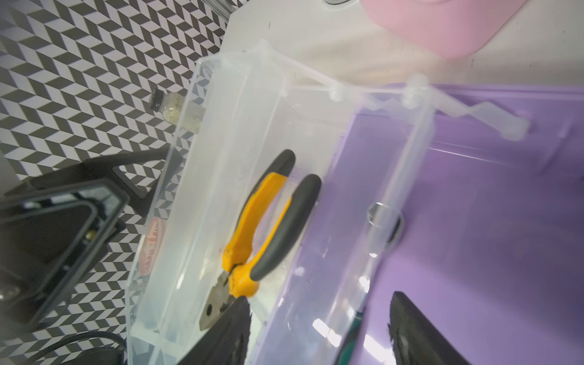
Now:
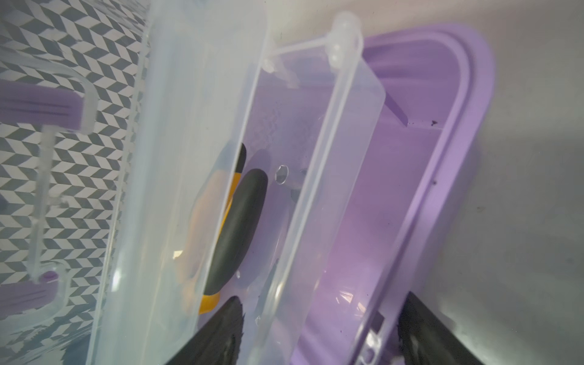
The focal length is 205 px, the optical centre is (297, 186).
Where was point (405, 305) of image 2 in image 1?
moved
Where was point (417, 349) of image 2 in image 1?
on the gripper
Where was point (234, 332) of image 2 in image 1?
on the gripper
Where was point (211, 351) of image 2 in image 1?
on the gripper
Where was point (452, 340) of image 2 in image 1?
on the gripper
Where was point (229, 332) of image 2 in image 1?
on the gripper
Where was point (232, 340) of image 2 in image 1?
on the gripper
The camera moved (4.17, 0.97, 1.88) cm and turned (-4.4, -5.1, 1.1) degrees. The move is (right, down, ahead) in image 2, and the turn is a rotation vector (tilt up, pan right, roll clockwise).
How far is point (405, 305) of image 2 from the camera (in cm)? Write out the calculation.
Match in image 1: it moved, so can't triangulate
Depth ~ 8.4 cm
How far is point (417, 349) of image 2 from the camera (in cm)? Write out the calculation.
Match in image 1: it moves with the camera, so can't triangulate
Depth ~ 7.7 cm
